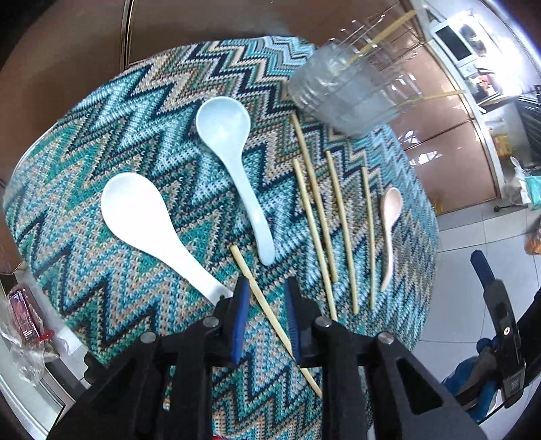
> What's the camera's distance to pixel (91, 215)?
The depth is 4.3 in.
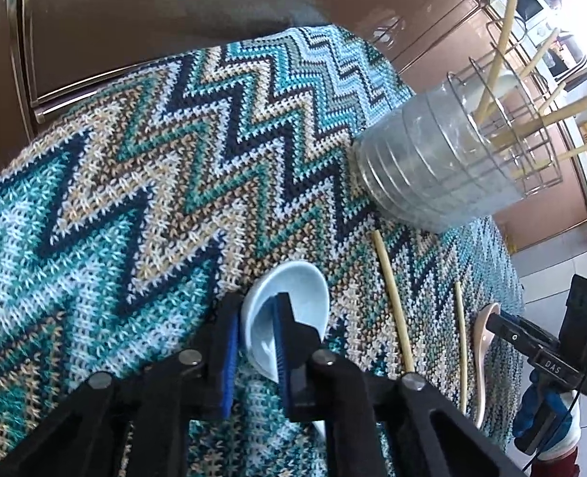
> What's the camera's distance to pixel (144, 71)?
The depth is 4.9 in.
